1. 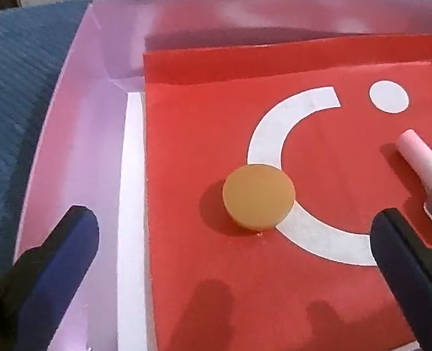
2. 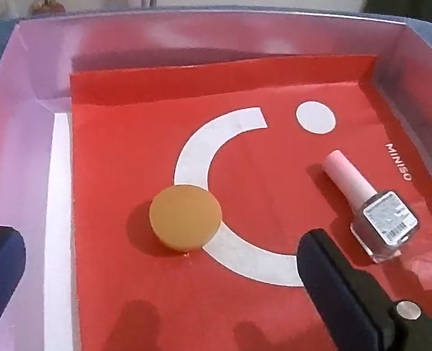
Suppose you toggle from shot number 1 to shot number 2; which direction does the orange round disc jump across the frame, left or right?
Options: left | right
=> left
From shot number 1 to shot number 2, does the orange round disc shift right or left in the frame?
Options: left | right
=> left
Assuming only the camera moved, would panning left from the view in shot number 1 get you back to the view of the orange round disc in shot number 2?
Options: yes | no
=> no
